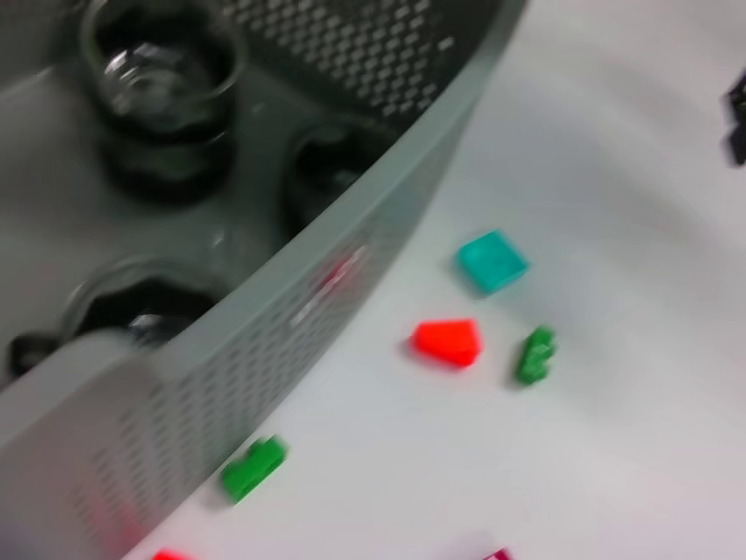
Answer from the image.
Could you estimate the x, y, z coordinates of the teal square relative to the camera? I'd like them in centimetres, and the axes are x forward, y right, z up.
(41.8, 7.5, 1.3)
